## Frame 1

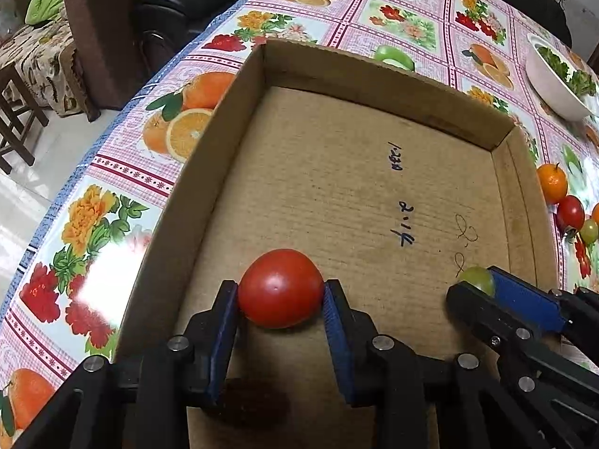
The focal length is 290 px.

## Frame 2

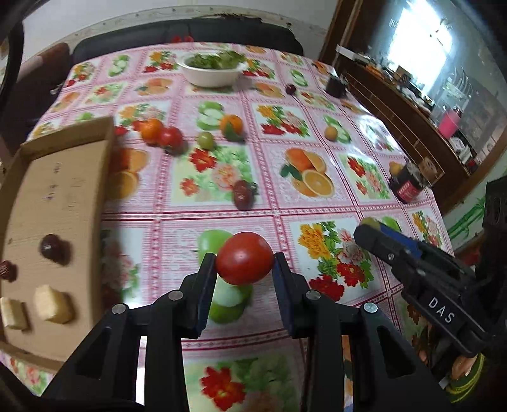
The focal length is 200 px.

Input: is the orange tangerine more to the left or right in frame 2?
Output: left
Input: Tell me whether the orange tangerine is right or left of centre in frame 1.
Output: left
